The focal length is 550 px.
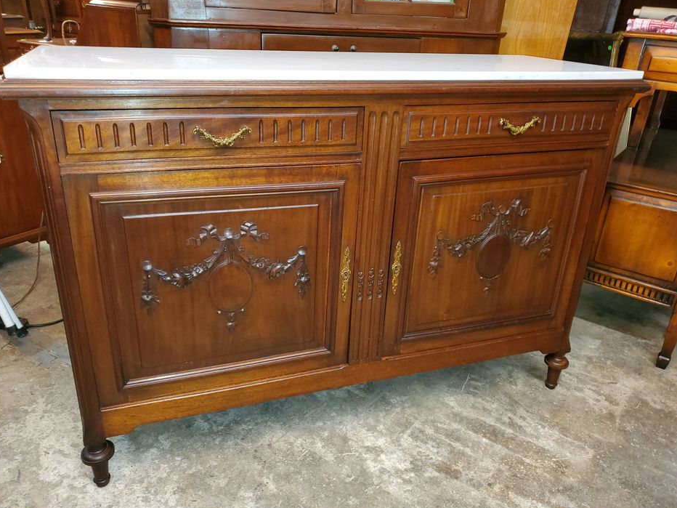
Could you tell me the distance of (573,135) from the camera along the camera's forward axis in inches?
56.7

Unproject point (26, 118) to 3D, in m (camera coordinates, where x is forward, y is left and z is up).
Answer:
(1.00, 0.57, 0.25)

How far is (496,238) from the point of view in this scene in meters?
1.48

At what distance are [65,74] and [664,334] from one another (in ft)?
7.22

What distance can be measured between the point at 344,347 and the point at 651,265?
118 cm

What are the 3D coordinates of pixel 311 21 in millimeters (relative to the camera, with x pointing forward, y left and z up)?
(2043, 102, 869)

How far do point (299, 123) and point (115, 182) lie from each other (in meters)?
0.39

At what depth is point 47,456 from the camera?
1.43 metres

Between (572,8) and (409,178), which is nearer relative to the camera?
(409,178)

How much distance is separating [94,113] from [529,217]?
3.64ft

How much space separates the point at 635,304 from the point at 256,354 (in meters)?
1.78

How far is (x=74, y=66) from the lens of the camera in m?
1.02

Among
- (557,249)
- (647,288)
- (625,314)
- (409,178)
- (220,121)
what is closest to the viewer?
(220,121)

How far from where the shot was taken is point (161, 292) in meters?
1.22

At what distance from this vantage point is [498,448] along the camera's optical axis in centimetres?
152

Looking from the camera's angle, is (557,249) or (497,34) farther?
(497,34)

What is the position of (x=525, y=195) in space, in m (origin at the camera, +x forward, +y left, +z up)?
(1.47, -0.50, 0.16)

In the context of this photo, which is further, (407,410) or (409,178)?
(407,410)

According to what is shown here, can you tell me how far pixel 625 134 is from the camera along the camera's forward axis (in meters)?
2.59

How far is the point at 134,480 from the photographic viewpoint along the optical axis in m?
1.36

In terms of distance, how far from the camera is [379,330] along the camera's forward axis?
147 cm

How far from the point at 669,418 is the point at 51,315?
215 cm

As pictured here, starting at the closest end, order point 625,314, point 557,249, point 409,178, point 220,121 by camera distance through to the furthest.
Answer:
point 220,121
point 409,178
point 557,249
point 625,314
